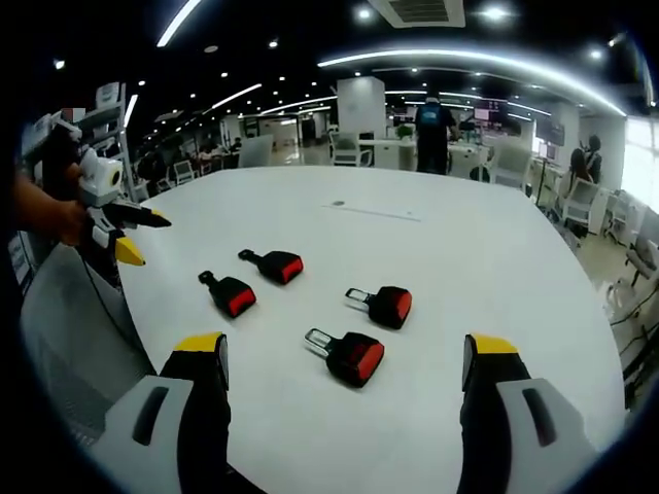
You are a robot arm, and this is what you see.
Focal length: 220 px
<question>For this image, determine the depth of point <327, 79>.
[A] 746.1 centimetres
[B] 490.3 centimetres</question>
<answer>[B]</answer>
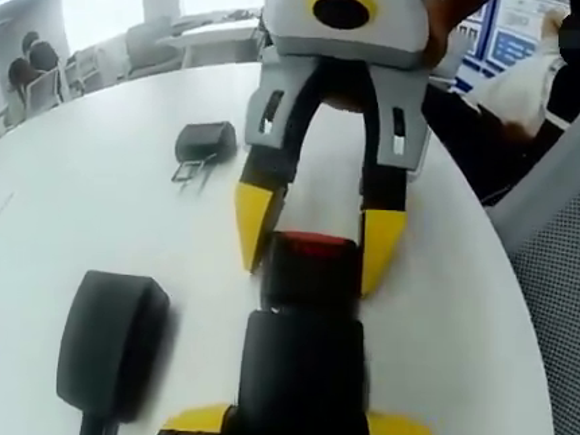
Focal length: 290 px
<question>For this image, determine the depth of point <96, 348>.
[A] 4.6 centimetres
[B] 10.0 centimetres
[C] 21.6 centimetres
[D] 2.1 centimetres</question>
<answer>[B]</answer>
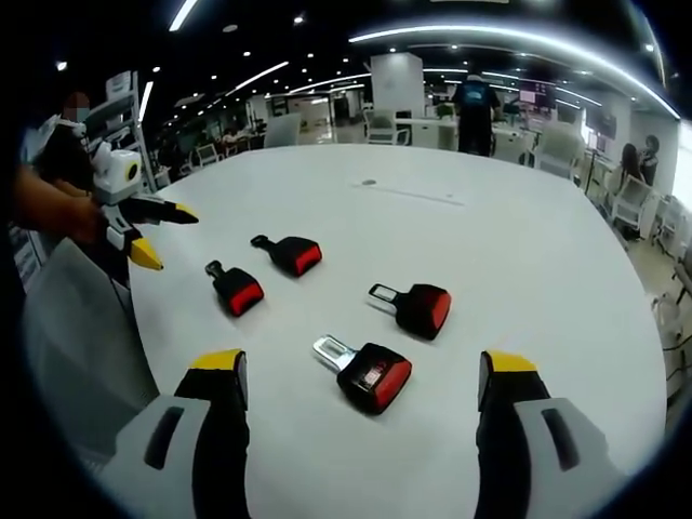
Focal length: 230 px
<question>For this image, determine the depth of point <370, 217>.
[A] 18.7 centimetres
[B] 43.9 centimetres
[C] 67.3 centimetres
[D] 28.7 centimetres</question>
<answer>[B]</answer>
